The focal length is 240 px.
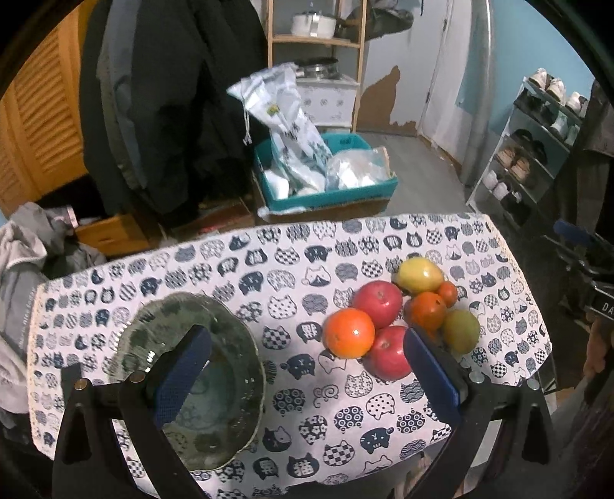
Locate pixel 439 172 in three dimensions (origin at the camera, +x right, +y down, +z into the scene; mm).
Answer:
(915, -591, 1337)

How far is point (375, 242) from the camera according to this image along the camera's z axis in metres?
0.427

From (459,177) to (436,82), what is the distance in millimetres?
787

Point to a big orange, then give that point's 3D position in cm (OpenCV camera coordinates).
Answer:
(349, 333), at (5.3, 9.0, 27.2)

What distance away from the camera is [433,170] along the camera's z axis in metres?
1.344

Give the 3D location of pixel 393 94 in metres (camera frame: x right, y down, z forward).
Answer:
(0.642, -1.194, 1.317)

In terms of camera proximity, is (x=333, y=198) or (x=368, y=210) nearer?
(x=333, y=198)

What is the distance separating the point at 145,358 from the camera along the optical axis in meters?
0.287

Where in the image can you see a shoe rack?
(537,146)

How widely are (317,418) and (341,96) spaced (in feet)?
2.649

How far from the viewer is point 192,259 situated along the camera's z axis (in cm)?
37.3

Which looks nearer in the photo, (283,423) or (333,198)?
(283,423)

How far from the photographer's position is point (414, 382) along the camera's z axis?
286mm

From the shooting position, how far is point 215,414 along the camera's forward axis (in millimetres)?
246

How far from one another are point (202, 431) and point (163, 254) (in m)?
0.300

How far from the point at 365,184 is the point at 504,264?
412mm

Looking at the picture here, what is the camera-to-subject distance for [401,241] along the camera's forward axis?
0.433 meters

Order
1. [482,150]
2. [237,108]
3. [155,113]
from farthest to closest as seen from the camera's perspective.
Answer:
[482,150] > [237,108] > [155,113]

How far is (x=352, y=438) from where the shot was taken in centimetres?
23.1
